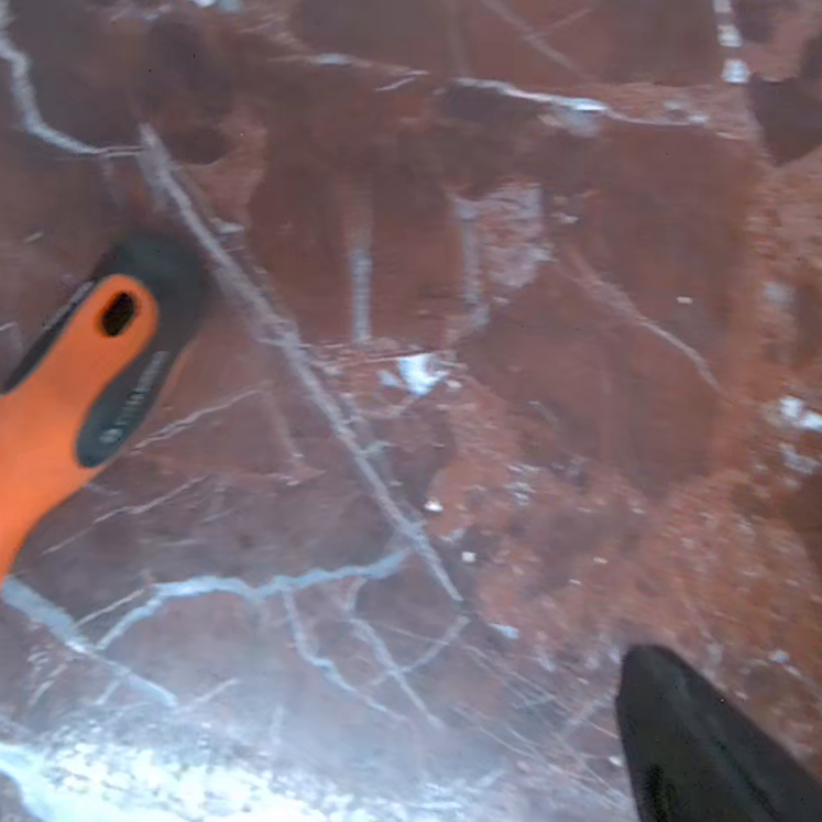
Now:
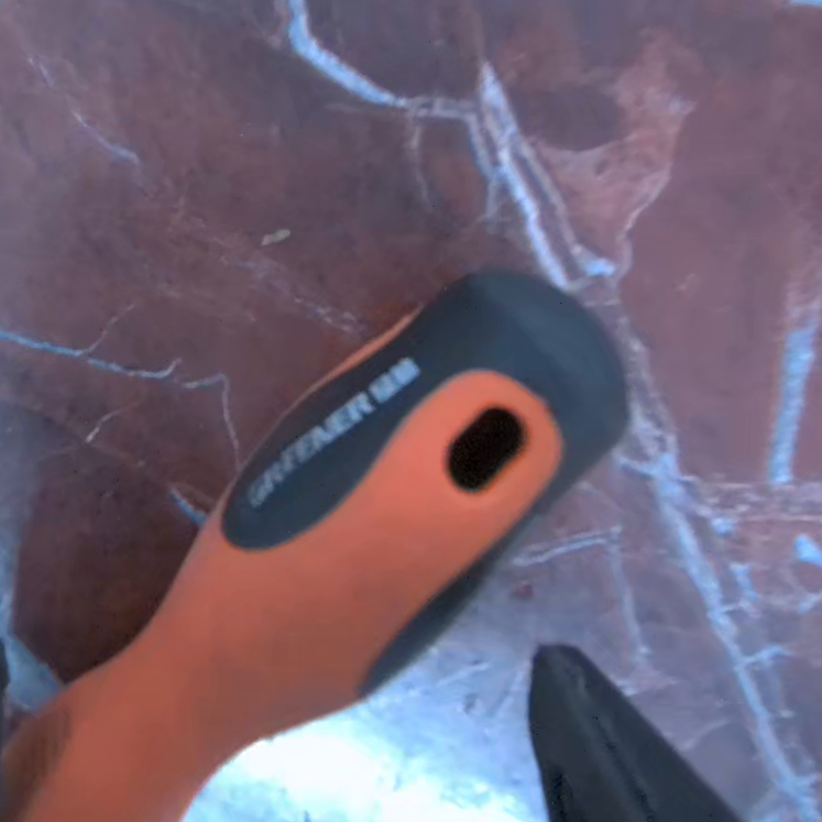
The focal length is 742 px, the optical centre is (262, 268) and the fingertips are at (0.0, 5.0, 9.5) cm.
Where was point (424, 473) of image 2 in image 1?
[86, 331]
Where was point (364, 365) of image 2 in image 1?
[70, 292]
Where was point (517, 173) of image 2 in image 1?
[172, 181]
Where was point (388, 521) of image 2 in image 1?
[71, 357]
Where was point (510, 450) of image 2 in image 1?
[131, 313]
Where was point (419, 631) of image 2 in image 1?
[99, 416]
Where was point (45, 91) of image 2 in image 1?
out of view
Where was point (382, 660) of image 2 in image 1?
[82, 435]
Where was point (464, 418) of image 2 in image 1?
[106, 300]
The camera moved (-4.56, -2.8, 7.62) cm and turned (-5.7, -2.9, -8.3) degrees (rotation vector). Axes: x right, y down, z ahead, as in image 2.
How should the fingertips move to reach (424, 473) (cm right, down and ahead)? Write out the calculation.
Same point in image 1: (86, 331)
Lens distortion: small
With the camera's turn undone = (86, 331) rotated by (5.7, 2.9, 8.3) degrees = (124, 234)
Shift in x = 124 - 424 = -300 px
Pixels from centre = 124 - 262 = -138 px
Depth = (focal length * move right - pixels from centre * move ahead) / shift = (742 * (-4.56) - (-138) * 7.62) / (-300) = (-3383.52 - (-1051.56)) / (-300) = -2331.96 / (-300) = 7.8 cm
Right of the camera = (x - centre x) * depth / focal length = (424 - 262) * 7.8 / 742 = 1.7 cm
Down from the camera = (y - centre y) * depth / focal length = (473 - 268) * 7.8 / 742 = 2.2 cm
Offset = (right, down, depth) - fingertips = (1.7, 2.2, 7.8) - (0.0, 5.0, 9.5) = (1.7, -2.8, -1.7) cm
Between the fingers? no
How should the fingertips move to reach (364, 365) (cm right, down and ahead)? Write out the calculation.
Same point in image 1: (70, 292)
Lens distortion: small
With the camera's turn undone = (70, 292) rotated by (5.7, 2.9, 8.3) degrees = (113, 193)
Shift in x = 113 - 364 = -251 px
Pixels from centre = 113 - 262 = -149 px
Depth = (focal length * move right - pixels from centre * move ahead) / shift = (742 * (-4.56) - (-149) * 7.62) / (-251) = (-3383.52 - (-1135.38)) / (-251) = -2248.14 / (-251) = 9.0 cm
Right of the camera = (x - centre x) * depth / focal length = (364 - 262) * 9.0 / 742 = 1.2 cm
Down from the camera = (y - centre y) * depth / focal length = (365 - 268) * 9.0 / 742 = 1.2 cm
Offset = (right, down, depth) - fingertips = (1.2, 1.2, 9.0) - (0.0, 5.0, 9.5) = (1.2, -3.8, -0.5) cm
Between the fingers? no
